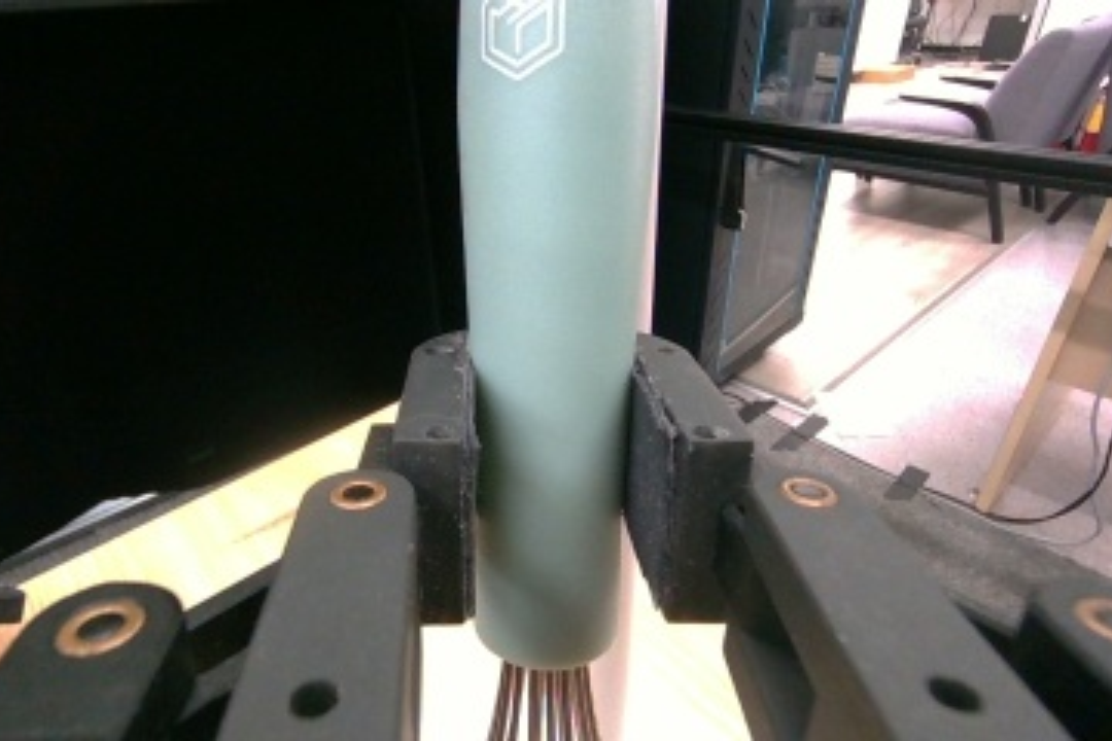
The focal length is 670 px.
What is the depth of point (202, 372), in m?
1.20
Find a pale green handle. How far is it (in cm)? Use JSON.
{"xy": [557, 84], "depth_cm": 7.7}
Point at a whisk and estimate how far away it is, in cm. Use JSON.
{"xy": [545, 699], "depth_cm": 10.2}
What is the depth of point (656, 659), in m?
0.41
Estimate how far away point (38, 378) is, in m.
1.03
